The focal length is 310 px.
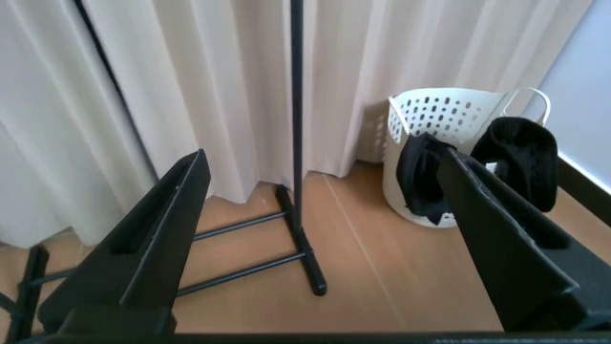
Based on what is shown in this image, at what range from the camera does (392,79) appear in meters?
0.951

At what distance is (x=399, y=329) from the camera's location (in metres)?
0.796

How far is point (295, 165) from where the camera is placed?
768 mm

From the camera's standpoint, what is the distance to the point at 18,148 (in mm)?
663

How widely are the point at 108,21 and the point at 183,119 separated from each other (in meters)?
0.288

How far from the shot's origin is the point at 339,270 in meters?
0.905

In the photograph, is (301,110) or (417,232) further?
(417,232)

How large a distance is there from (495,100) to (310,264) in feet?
2.504

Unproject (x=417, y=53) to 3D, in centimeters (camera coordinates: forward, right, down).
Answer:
(90.4, 32.8, -33.3)

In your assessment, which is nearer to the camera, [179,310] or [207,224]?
[179,310]

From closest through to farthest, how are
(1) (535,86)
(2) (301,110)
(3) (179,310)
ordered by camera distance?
(2) (301,110), (3) (179,310), (1) (535,86)

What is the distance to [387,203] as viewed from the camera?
109.0 cm

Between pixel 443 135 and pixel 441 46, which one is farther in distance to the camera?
pixel 443 135

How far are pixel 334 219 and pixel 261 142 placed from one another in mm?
345

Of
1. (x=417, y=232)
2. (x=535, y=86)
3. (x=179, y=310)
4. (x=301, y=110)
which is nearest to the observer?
(x=301, y=110)

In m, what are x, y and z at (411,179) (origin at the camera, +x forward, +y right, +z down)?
(0.788, 0.272, 0.023)

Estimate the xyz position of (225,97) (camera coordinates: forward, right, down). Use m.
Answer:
(0.776, -0.191, -0.177)

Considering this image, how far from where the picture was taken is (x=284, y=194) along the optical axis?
1.080m

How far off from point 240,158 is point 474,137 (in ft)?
2.584

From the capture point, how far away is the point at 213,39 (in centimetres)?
67.7

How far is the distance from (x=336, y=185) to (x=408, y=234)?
11.70 inches

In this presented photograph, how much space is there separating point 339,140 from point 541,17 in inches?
27.39

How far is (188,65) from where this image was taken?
2.309 ft
